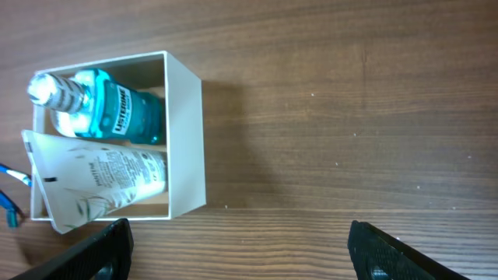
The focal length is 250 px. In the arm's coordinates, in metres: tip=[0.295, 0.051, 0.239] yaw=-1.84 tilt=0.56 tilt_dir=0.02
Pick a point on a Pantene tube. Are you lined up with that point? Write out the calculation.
Pantene tube: pixel (97, 176)
Where the gripper would land: (280, 184)
Offset right in the picture: about -0.139 m
Offset up in the picture: about 0.016 m
Picture right, in the arm's axes = (cos(yaw), sin(yaw)) = (cos(-1.84), sin(-1.84)) = (-0.266, -0.964)
Picture up, in the arm's axes = (-sin(yaw), cos(yaw)) = (0.964, -0.266)
Move = offset right * picture right + offset up * picture up = -0.139 * (-0.266, -0.964) + 0.016 * (0.964, -0.266) = (0.052, 0.130) m
Goal = tip + move = (0.295, 0.051) + (0.052, 0.130) = (0.347, 0.181) m
Distance to move = sqrt(0.052^2 + 0.130^2) = 0.140 m
Lined up (within 0.02 m)? 0.140 >= 0.02, so no
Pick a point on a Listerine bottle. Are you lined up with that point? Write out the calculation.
Listerine bottle: pixel (114, 112)
Where the gripper would land: (280, 184)
Offset right in the picture: about -0.179 m
Offset up in the picture: about 0.083 m
Picture right, in the arm's axes = (cos(yaw), sin(yaw)) = (cos(-1.84), sin(-1.84)) = (-0.266, -0.964)
Picture up, in the arm's axes = (-sin(yaw), cos(yaw)) = (0.964, -0.266)
Move = offset right * picture right + offset up * picture up = -0.179 * (-0.266, -0.964) + 0.083 * (0.964, -0.266) = (0.128, 0.150) m
Goal = tip + move = (0.295, 0.051) + (0.128, 0.150) = (0.423, 0.201) m
Distance to move = sqrt(0.128^2 + 0.150^2) = 0.197 m
Lined up (within 0.02 m)? 0.197 >= 0.02, so no
